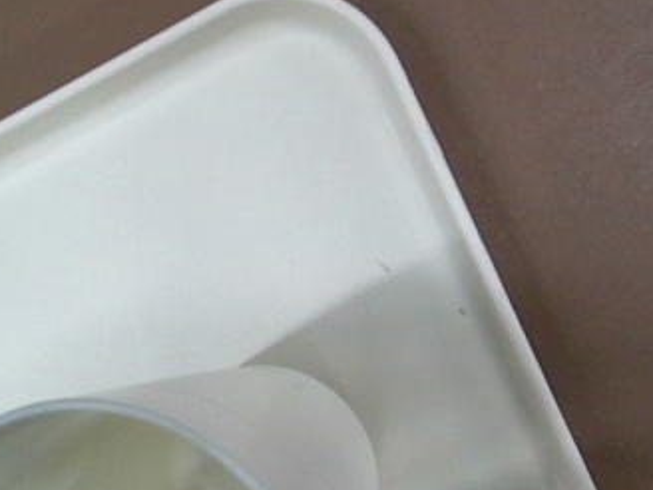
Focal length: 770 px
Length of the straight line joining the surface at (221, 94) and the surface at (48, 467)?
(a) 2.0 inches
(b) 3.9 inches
b
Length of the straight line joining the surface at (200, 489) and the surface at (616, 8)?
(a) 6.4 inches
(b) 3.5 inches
a
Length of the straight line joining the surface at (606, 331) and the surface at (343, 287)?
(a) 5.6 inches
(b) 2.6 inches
b
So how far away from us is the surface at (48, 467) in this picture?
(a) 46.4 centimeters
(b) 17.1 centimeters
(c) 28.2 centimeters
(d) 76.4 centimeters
b
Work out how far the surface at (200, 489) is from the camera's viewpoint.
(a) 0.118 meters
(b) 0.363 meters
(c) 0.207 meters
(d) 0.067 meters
c
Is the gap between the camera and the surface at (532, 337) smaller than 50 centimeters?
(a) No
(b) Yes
b
